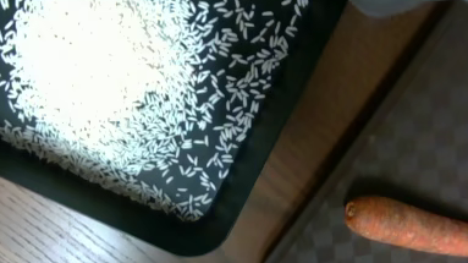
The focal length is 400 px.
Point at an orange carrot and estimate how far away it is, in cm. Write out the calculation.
Location: (384, 219)
Opposite edges: (435, 253), (444, 217)
Apparent span = sqrt((444 - 435)^2 + (253 - 217)^2) = 37 px
Actual span: about 2.3 cm
Depth = focal length * actual span / apparent span = 400 * 2.3 / 37 = 24.9 cm
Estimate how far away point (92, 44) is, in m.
0.249
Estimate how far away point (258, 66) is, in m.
0.249
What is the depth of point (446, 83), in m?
0.249
